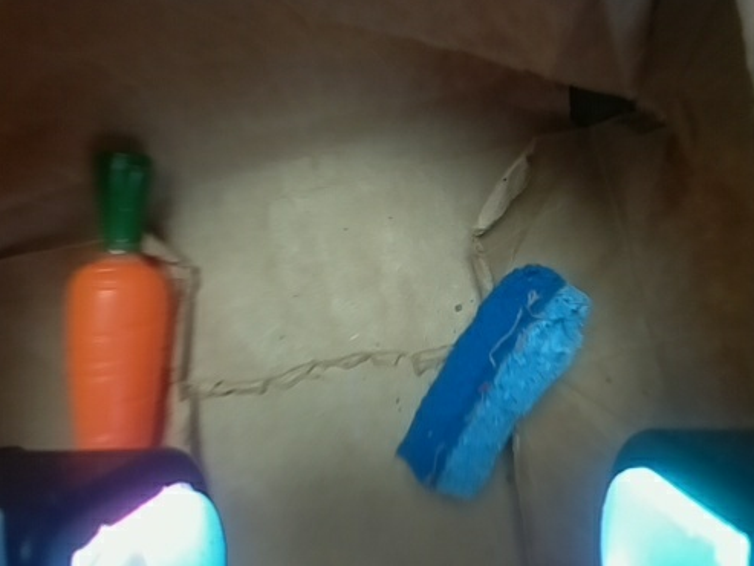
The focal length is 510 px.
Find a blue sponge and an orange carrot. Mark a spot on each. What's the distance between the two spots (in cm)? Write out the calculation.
Blue sponge: pixel (494, 375), depth ≈ 13.6 cm
Orange carrot: pixel (120, 341), depth ≈ 14.6 cm
Gap in the image plane ≈ 10.8 cm
Depth gap = 14.6 − 13.6 = 1.0 cm
Total distance = √(gap in the image plane² + depth gap²) = √(10.8² + 1.0²) = 10.8 cm
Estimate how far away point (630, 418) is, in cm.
16.2
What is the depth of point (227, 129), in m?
0.165
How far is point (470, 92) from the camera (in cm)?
17.0
